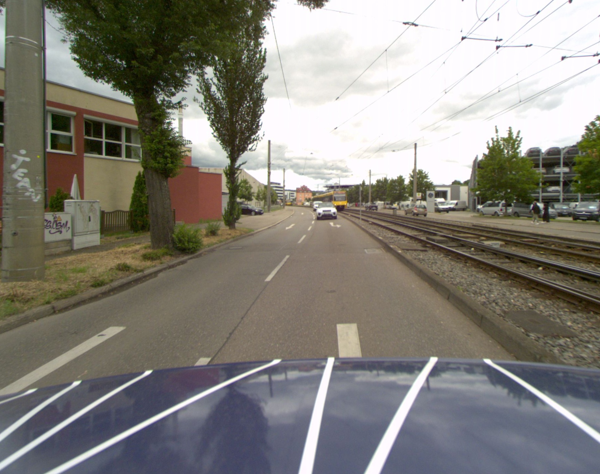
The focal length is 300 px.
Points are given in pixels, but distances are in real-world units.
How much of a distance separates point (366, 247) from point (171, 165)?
6980mm

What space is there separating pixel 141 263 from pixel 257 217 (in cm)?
2527

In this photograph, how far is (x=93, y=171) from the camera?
16.3 m

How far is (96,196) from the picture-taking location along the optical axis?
16555 millimetres

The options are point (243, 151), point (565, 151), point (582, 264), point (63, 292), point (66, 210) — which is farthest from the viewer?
point (565, 151)

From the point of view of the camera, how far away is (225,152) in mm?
15635

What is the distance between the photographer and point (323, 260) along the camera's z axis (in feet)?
29.4

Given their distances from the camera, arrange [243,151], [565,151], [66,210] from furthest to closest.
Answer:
[565,151], [243,151], [66,210]

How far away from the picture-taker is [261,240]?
14884 millimetres

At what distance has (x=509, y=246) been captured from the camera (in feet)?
35.1

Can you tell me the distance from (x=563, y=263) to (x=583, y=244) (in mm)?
3619

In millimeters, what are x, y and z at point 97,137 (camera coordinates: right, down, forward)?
(-11387, -5733, 18054)

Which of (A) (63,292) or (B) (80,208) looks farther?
(B) (80,208)

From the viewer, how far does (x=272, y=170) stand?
47115mm

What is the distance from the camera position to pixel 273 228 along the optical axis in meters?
22.0

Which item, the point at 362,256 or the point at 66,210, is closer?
the point at 362,256

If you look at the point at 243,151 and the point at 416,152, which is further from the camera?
the point at 416,152

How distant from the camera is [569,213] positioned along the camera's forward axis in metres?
35.2

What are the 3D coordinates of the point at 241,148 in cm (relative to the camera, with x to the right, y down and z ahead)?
(-295, -451, 1548)

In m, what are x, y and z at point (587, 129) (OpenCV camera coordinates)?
(21.46, -7.94, 19.91)

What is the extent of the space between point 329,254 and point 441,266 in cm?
359

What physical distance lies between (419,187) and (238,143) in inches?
1737

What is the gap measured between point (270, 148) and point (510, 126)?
106 ft
